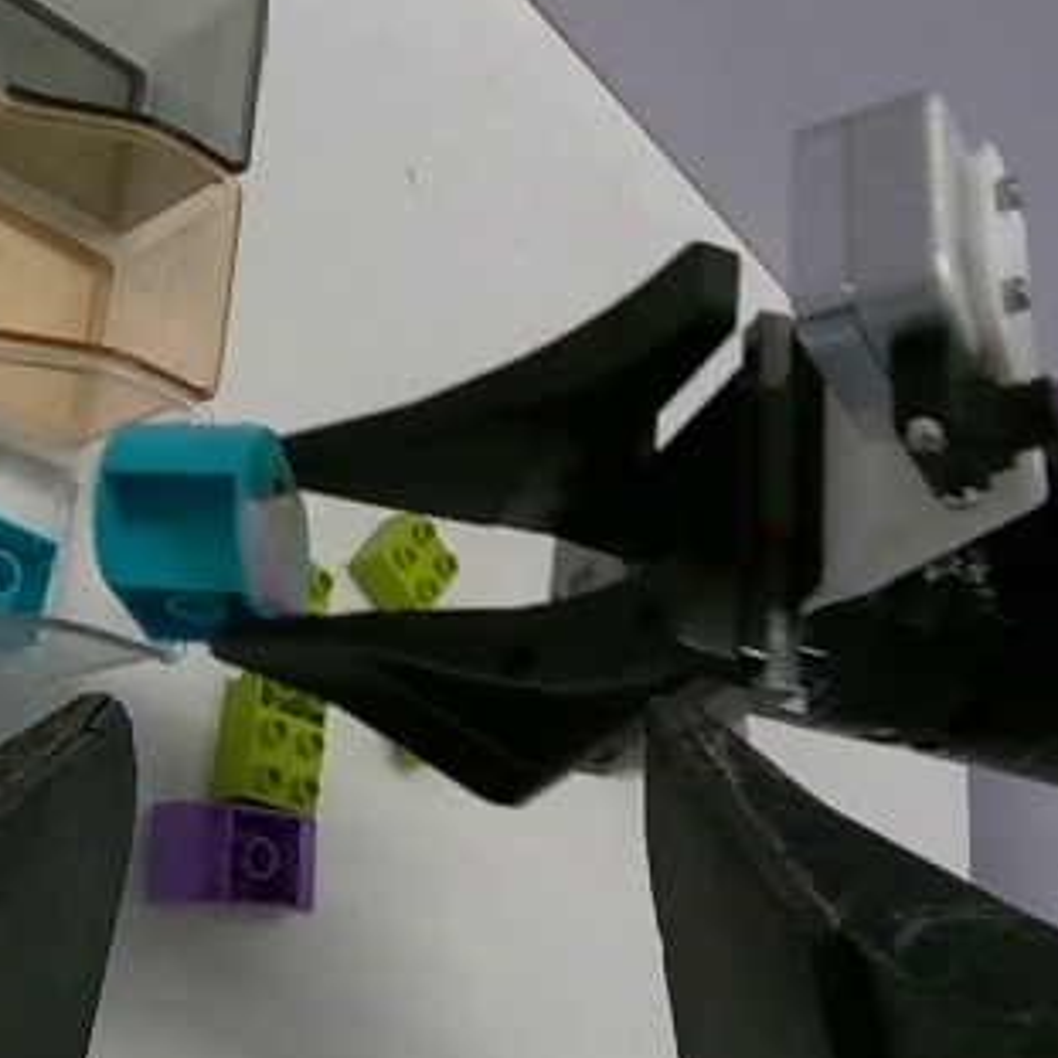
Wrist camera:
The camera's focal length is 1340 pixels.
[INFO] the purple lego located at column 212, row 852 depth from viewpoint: 42.0 cm.
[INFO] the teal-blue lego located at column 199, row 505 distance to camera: 27.5 cm.
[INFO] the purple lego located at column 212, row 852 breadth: 3.1 cm.
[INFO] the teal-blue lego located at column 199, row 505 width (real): 4.8 cm.
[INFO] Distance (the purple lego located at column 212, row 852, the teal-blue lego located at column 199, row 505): 17.8 cm.
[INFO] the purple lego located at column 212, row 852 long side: 5.4 cm.
